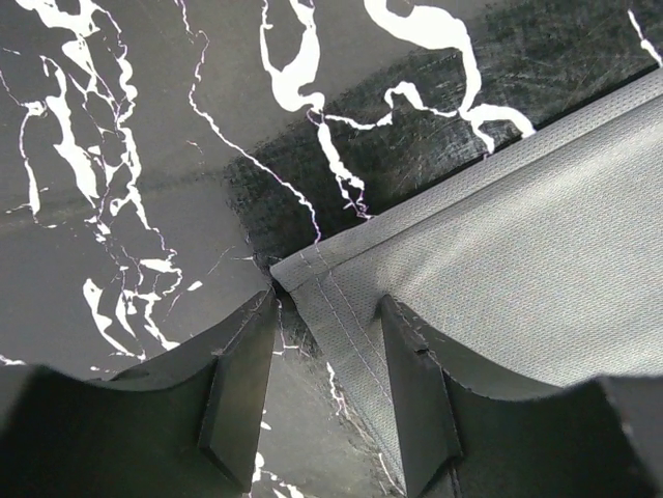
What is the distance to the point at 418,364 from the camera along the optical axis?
88 mm

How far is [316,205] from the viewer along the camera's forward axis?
0.481 feet

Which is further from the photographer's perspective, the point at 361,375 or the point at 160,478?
the point at 361,375

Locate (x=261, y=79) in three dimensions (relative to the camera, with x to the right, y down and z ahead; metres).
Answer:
(-0.024, -0.059, 0.137)

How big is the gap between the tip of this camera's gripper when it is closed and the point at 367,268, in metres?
0.02

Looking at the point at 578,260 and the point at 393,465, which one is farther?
the point at 393,465

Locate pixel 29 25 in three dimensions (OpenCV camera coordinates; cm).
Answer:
(-10.5, -7.9, 13.9)

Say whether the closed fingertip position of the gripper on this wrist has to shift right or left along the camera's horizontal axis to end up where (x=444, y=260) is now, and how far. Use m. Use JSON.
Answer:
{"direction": "right", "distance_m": 0.043}

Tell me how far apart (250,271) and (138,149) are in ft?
0.20

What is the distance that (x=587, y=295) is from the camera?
14.5 centimetres

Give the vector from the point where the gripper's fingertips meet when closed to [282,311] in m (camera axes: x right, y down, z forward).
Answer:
(-0.018, 0.004, 0.010)

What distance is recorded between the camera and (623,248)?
14.0 centimetres

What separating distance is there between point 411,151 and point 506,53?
42 mm

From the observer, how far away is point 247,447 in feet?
0.35

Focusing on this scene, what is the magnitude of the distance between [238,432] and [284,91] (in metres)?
0.11

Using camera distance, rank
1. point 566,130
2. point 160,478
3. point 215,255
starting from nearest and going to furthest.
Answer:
1. point 160,478
2. point 566,130
3. point 215,255

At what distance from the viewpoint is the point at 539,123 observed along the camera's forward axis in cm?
13.2

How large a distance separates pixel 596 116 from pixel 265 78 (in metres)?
0.11

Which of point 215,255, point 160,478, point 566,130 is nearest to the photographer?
point 160,478

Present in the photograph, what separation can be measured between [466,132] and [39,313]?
0.18 m

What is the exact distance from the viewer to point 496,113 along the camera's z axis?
133 mm

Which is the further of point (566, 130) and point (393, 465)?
point (393, 465)

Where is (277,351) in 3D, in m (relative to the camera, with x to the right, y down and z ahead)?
(-0.023, 0.040, 0.164)

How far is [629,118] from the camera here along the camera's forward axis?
5.09 inches

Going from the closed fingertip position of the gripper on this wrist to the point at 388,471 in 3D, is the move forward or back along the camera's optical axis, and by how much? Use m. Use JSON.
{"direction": "forward", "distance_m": 0.025}

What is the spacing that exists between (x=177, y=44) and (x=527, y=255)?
0.468 ft

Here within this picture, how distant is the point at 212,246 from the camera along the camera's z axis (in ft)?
0.51
